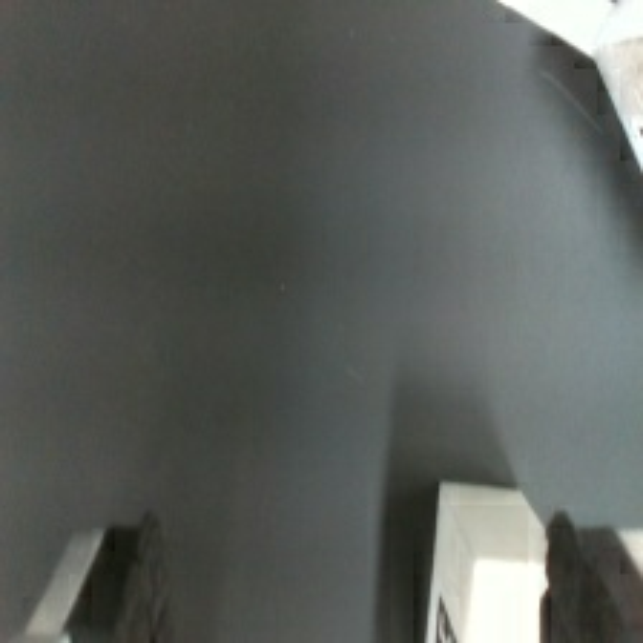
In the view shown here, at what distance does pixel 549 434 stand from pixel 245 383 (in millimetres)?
110

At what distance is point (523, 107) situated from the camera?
14.9 centimetres

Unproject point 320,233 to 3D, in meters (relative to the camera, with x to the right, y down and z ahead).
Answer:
(-0.002, -0.015, 0.147)

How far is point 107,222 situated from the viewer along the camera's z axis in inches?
5.54

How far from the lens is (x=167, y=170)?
140 mm

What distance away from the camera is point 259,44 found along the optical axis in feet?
0.453

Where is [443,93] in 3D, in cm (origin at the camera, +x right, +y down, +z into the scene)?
(3.8, -4.0, 14.5)

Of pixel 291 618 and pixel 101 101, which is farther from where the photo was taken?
pixel 291 618

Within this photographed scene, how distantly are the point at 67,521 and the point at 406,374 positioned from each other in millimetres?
117

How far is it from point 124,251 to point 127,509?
0.049 metres

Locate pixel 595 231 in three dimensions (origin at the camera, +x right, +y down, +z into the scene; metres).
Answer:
(0.093, -0.017, 0.157)

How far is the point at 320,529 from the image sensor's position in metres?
0.162

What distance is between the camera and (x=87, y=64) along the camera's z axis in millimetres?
134

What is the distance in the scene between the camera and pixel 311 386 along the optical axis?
0.507ft

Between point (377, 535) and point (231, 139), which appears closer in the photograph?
point (231, 139)

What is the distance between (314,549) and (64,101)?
11.4 centimetres

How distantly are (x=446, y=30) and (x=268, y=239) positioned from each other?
6.7 cm

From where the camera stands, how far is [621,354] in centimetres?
16.4

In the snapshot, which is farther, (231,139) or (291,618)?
(291,618)

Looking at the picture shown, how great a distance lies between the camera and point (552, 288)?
15.8 centimetres
